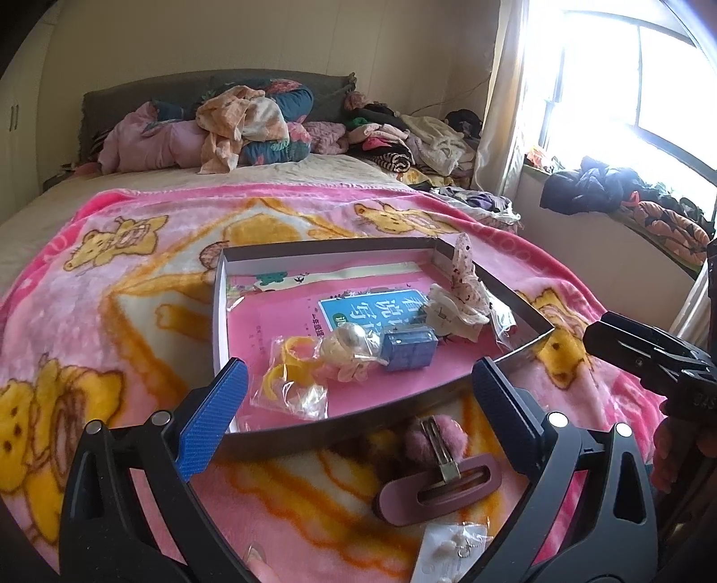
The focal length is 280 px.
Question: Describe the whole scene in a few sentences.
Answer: A shallow box with a pink interior sits on a patterned pink blanket on a bed, holding a few small items and some crumpled paper. Two black gripper jaws with blue pads reach in from the bottom of the view. Piles of clothes and bedding lie at the back of the bed, and more clothes are heaped by a bright window on the right.

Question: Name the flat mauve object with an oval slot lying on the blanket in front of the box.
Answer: A hair clip

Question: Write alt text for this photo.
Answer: A robot gripper faces an open box of small items on a bed in a cluttered, sunlit bedroom.

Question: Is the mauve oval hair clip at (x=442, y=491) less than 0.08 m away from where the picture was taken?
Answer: No

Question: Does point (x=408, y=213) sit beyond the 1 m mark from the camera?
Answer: No

